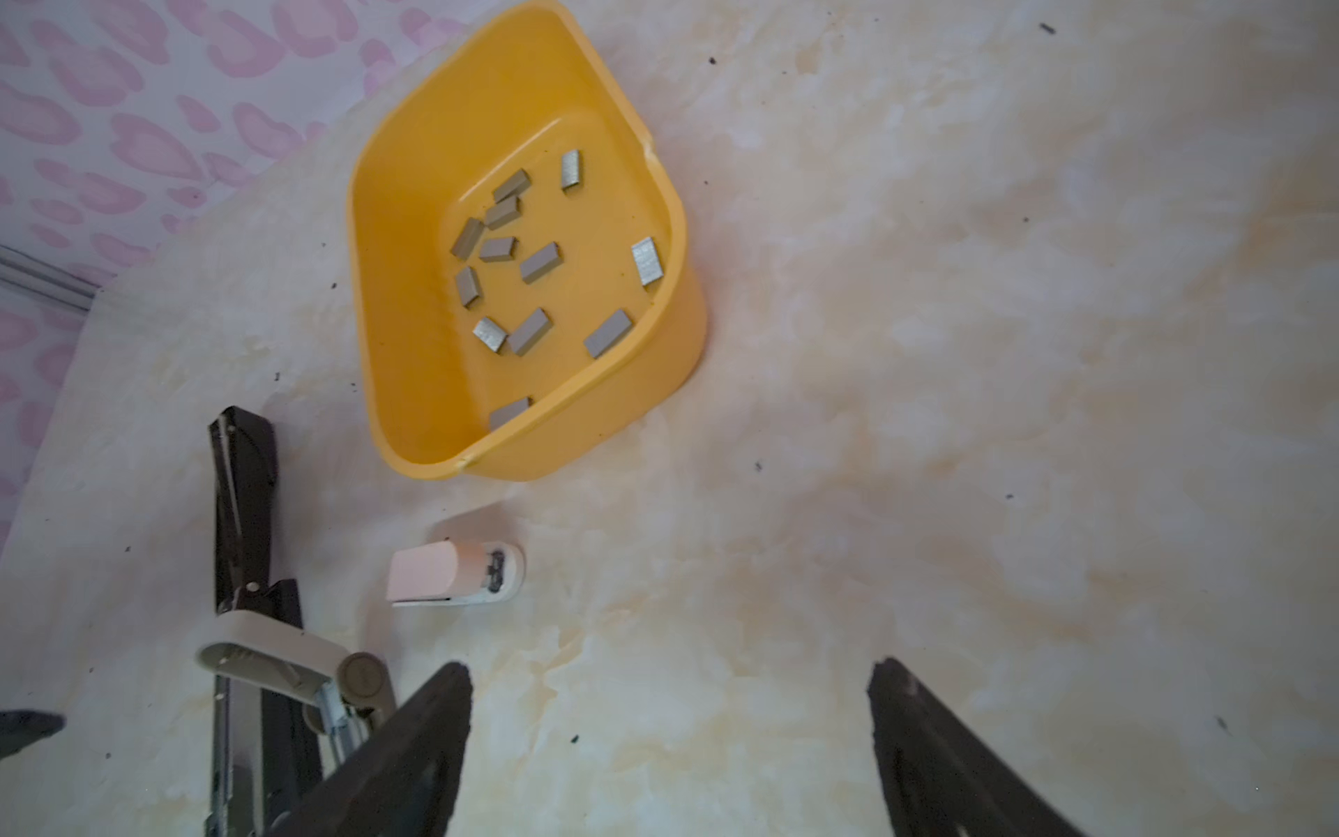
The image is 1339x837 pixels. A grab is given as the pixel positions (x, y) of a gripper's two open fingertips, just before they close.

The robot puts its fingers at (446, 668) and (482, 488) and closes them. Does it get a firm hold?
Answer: No

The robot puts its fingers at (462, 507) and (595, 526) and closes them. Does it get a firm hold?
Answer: No

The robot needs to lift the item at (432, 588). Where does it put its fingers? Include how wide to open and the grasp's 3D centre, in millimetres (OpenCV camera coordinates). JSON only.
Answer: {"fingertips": [[432, 511], [505, 648]], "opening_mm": 85, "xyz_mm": [-100, 73, 235]}

